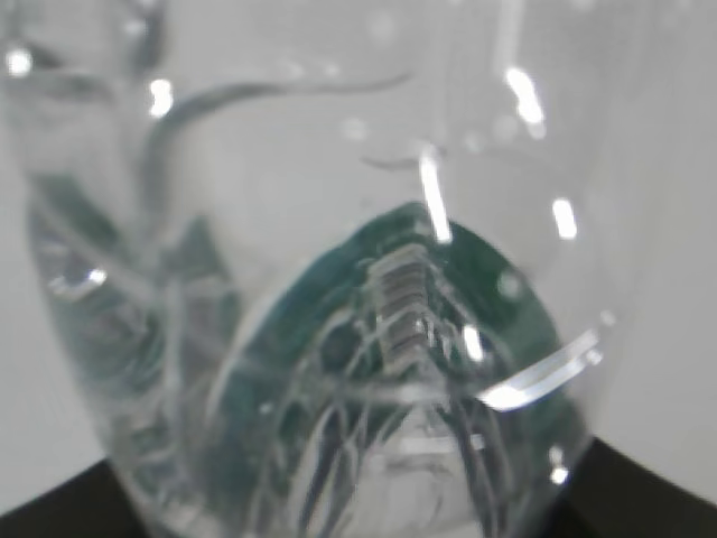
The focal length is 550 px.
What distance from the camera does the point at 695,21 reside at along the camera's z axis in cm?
30.9

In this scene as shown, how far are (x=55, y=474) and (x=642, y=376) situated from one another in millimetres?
377

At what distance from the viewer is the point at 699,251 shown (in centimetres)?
29.2

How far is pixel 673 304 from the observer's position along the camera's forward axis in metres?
0.294

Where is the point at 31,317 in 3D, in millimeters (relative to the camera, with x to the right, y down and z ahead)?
(-205, 43, 346)

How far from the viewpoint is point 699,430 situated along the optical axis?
0.278 meters

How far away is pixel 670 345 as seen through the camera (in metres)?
0.291

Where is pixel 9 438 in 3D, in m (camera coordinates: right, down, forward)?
(-0.218, 0.118, 0.344)

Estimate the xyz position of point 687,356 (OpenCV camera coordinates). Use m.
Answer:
(0.169, 0.056, 0.287)

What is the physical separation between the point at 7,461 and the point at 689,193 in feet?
1.416

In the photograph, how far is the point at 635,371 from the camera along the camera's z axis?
0.974 ft

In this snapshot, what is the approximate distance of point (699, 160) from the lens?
298 millimetres

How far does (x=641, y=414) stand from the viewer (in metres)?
0.292

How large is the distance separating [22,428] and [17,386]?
30 millimetres

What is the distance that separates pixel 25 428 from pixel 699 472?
0.391 meters

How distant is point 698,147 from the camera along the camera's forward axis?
300 mm
